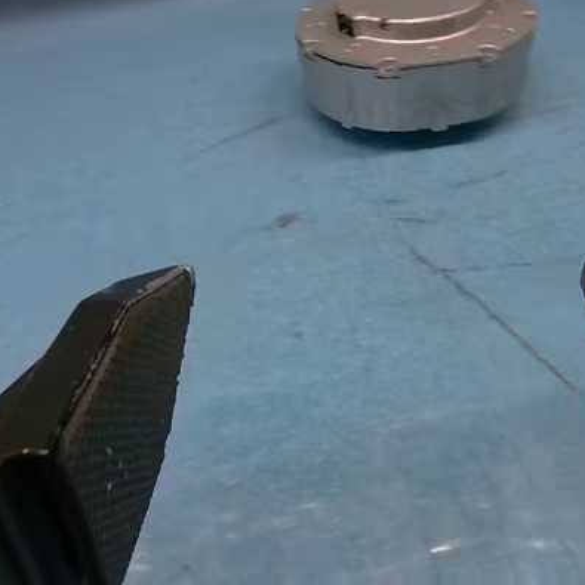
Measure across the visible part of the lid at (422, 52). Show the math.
Real size ≈ 8.9 cm
Opposite edges: (298, 52), (529, 52)
Size in pixels = 529 - 298 = 231 px
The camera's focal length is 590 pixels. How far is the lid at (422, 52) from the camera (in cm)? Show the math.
Distance = focal length · real size / size in pixels = 590 · 8.9 / 231 = 22.7 cm
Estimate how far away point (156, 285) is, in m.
0.09
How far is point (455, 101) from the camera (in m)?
0.21
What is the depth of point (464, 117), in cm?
22.1
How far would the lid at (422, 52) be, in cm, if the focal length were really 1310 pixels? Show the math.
Distance = focal length · real size / size in pixels = 1310 · 8.9 / 231 = 50.5 cm
